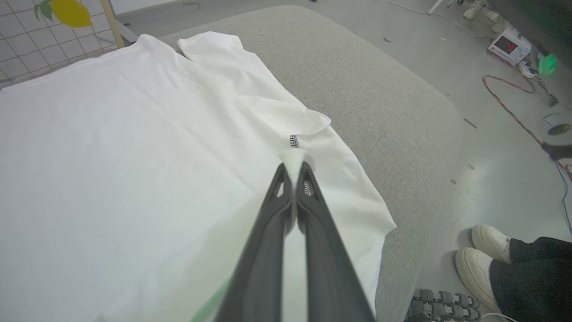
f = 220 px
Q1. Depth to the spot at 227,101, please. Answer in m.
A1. 0.278 m

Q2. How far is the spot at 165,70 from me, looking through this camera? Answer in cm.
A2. 28.9 cm

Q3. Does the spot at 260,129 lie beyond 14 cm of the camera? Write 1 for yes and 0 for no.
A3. 1

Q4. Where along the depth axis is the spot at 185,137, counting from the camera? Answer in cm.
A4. 23.5 cm

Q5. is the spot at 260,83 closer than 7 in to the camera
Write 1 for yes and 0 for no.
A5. 0

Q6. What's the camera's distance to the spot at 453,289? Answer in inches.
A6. 25.5 in

